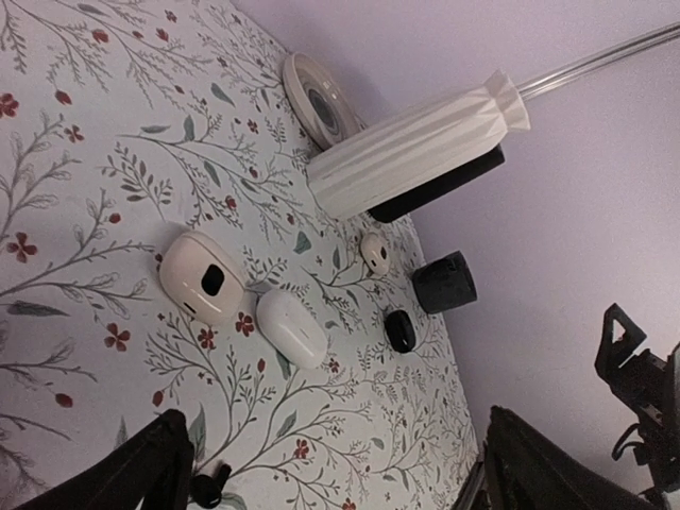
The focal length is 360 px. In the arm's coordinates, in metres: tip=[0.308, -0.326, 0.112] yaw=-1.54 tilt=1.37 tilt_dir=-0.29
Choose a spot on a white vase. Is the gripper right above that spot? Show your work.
White vase: at (417, 146)
Spot straight below the gripper: (148, 447)
Error right in the picture: about 0.106 m
Error up in the picture: about 0.278 m
Picture right, in the arm's axes = (cos(yaw), sin(yaw)) = (cos(-1.54), sin(-1.54)) = (0.031, -1.000)
Picture up, in the arm's axes = (-sin(yaw), cos(yaw)) = (1.000, 0.031)
Move = error right * picture right + error up * picture up = 0.106 * (0.031, -1.000) + 0.278 * (1.000, 0.031) = (0.281, -0.097) m
Target = tip + move = (0.308, -0.326) + (0.281, -0.097) = (0.589, -0.423) m
Length of the move = sqrt(0.281^2 + (-0.097)^2) = 0.297 m
Lined up (within 0.02 m)? 0.297 >= 0.02, so no
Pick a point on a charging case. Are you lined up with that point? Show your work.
Charging case: at (202, 278)
Spot straight below the gripper: (148, 447)
Error right in the picture: about -0.006 m, after correcting for the viewing angle (in raw pixels, the point is right of the landing spot)
Error up in the picture: about 0.087 m
Picture right, in the arm's axes = (cos(yaw), sin(yaw)) = (cos(-1.54), sin(-1.54)) = (0.031, -1.000)
Picture up, in the arm's axes = (-sin(yaw), cos(yaw)) = (1.000, 0.031)
Move = error right * picture right + error up * picture up = -0.006 * (0.031, -1.000) + 0.087 * (1.000, 0.031) = (0.087, 0.009) m
Target = tip + move = (0.308, -0.326) + (0.087, 0.009) = (0.395, -0.317) m
Length of the move = sqrt(0.087^2 + 0.009^2) = 0.087 m
Lined up (within 0.02 m)? 0.087 >= 0.02, so no
